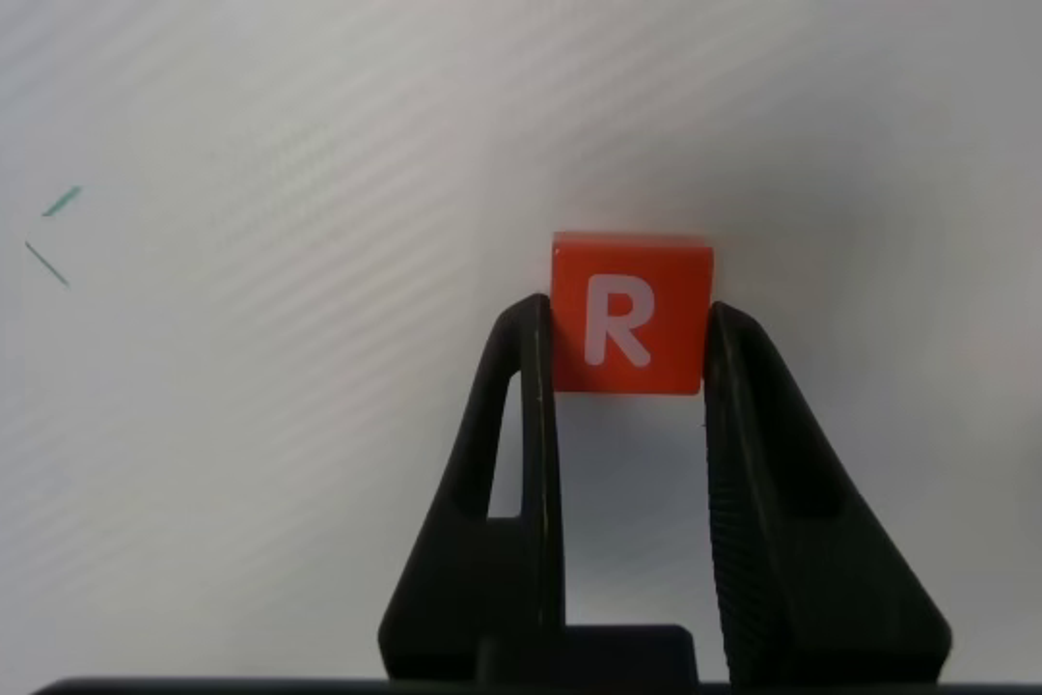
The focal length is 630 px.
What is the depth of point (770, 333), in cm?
13.4
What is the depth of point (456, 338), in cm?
13.3
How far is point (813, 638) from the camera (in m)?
0.065
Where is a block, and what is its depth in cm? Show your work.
Position in the image: (630, 278)
Edge pixels: (552, 311), (706, 317)
Size in the image = sqrt((706 - 552)^2 + (317 - 311)^2) = 154 px
Real size ≈ 2.9 cm
Distance = focal length * real size / size in the image = 630 * 2.9 / 154 = 11.9 cm
